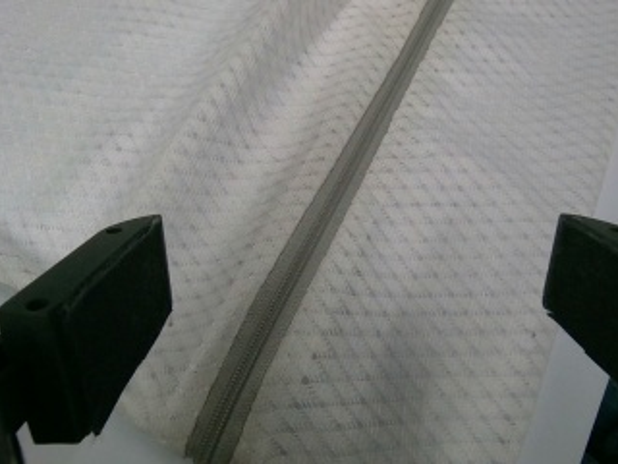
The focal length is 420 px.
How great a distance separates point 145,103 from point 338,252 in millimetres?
96

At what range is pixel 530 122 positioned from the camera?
0.551ft

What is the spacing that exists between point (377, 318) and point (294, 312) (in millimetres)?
28

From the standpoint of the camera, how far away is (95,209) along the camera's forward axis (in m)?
0.154

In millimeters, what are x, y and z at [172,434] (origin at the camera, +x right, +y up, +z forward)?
(-42, -62, 130)

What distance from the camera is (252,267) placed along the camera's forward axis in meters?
0.147

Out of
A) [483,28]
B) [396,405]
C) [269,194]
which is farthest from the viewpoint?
[483,28]

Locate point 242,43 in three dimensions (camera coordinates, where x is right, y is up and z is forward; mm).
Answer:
(-27, 78, 175)

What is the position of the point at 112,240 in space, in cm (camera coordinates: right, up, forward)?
(-3.9, -0.2, 8.4)

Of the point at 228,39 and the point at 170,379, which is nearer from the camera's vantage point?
the point at 170,379

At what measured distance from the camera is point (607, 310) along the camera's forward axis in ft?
0.250

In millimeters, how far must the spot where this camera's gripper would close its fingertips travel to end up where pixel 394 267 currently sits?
40

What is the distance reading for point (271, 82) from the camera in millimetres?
170

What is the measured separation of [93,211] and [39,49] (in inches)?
3.07

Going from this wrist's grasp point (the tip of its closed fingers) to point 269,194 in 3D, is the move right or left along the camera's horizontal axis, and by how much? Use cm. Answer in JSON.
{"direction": "left", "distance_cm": 3.0}

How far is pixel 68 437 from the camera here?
6.6 centimetres

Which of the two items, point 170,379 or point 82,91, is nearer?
point 170,379

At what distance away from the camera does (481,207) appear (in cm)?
15.5

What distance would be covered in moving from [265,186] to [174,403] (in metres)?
0.079

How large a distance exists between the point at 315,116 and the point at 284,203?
0.128 feet

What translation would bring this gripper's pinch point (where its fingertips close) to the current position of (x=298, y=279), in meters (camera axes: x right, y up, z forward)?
(-0.019, -0.014, 0.034)

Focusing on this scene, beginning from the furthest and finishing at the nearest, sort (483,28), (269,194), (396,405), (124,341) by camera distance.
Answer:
(483,28), (269,194), (396,405), (124,341)

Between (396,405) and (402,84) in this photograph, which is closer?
(396,405)

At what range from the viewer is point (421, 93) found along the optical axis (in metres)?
0.171

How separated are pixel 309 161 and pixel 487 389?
0.101 meters

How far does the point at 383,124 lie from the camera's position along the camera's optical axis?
6.51 inches

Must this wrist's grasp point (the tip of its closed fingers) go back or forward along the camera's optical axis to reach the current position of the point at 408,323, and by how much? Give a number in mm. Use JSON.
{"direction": "forward", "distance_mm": 30}
